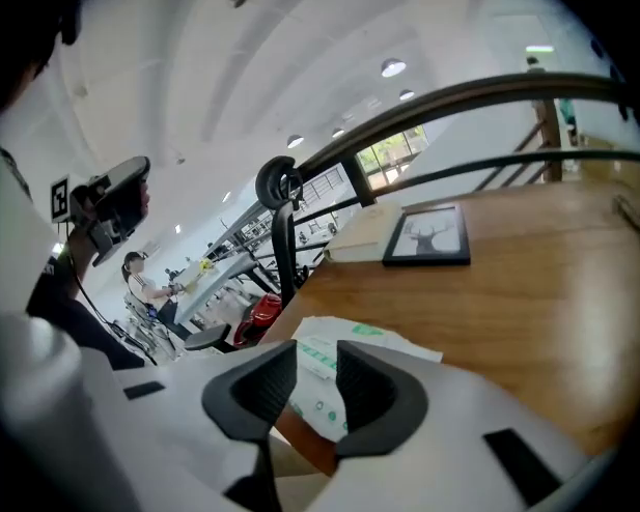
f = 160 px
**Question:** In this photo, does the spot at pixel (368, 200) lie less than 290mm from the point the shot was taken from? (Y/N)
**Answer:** N.

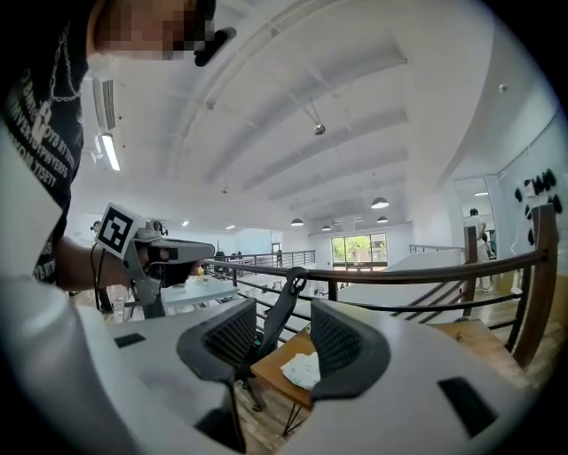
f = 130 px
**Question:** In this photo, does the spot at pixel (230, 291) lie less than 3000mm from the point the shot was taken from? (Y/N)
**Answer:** Y.

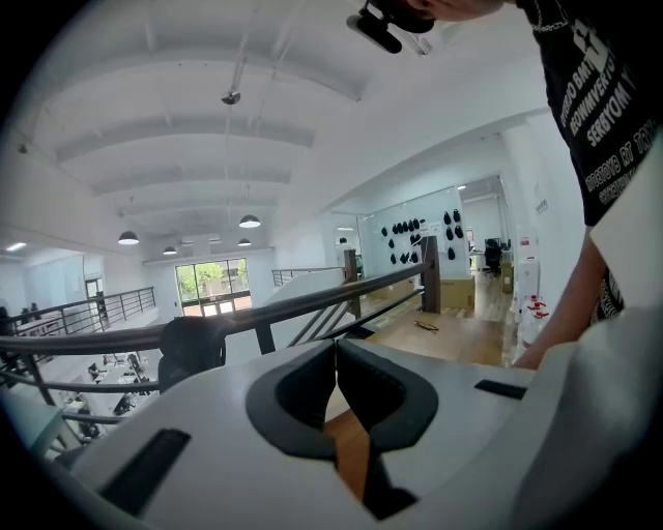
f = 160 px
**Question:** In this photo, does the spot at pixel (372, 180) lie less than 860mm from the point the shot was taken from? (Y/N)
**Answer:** N.

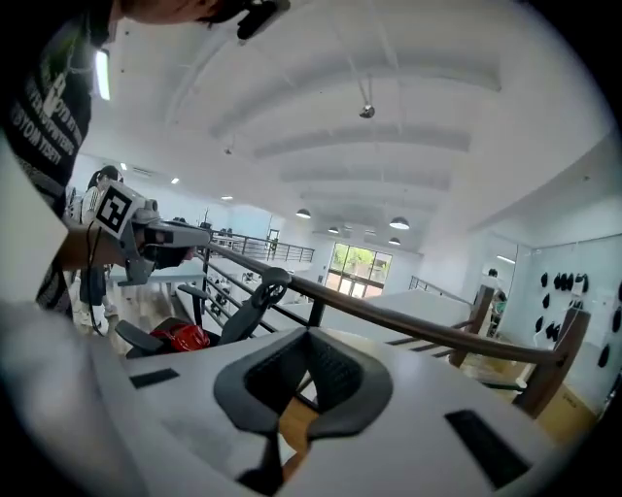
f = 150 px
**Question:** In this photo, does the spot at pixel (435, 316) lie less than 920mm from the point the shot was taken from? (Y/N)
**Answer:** N.

